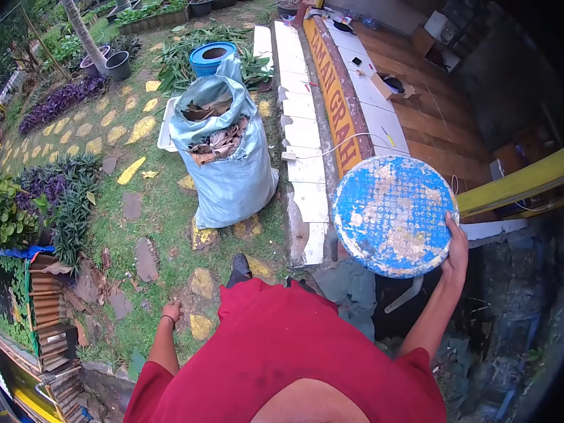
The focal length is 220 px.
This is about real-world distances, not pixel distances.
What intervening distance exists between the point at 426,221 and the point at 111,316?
2.252 metres

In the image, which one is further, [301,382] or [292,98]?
[292,98]

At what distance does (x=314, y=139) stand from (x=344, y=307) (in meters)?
1.334

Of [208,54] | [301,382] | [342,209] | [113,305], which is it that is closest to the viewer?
[301,382]

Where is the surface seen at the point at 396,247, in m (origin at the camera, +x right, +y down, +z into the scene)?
(0.240, 0.073, 0.403)

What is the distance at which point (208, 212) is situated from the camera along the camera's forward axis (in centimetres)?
141.2

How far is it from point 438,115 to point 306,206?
6.034ft

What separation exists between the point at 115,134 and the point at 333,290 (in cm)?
253.6

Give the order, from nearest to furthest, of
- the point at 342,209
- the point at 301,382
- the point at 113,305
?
the point at 301,382 → the point at 342,209 → the point at 113,305

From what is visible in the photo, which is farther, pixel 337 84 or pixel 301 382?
pixel 337 84

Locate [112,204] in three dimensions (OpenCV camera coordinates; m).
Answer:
(-1.511, -0.079, 1.505)

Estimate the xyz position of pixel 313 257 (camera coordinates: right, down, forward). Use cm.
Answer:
(22.6, 33.0, 152.7)

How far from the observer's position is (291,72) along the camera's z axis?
76.21 inches

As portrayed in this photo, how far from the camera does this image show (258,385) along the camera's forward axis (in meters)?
0.175

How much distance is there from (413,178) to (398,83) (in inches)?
72.64

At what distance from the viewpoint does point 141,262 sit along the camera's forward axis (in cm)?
145.1

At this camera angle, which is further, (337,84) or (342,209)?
(337,84)

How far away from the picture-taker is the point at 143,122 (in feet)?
5.867

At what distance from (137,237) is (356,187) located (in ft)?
5.579

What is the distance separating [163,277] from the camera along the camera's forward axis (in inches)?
57.11

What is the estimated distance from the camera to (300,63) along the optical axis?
1.980 metres

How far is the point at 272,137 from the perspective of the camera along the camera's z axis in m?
1.874

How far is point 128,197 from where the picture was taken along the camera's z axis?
1.559m
